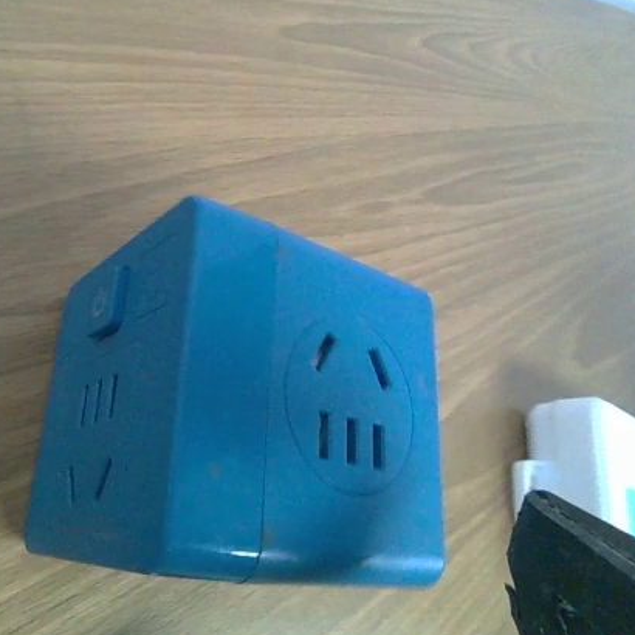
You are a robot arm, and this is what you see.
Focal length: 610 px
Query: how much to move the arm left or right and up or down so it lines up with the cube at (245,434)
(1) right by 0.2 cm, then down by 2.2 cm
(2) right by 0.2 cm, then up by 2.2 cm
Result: 2
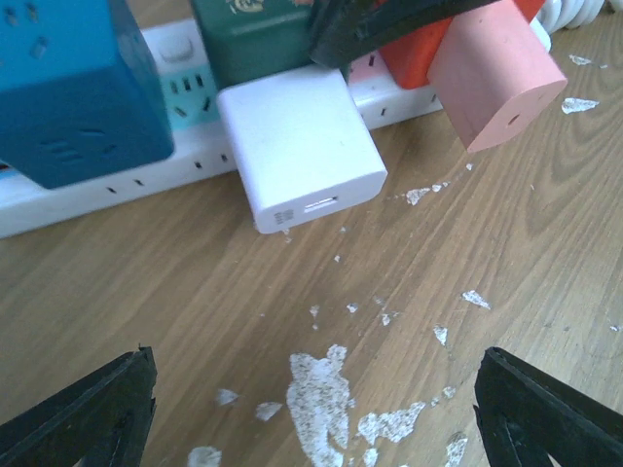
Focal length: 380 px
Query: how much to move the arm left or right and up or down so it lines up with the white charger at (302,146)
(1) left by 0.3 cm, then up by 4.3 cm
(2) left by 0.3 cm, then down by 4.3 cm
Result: 1
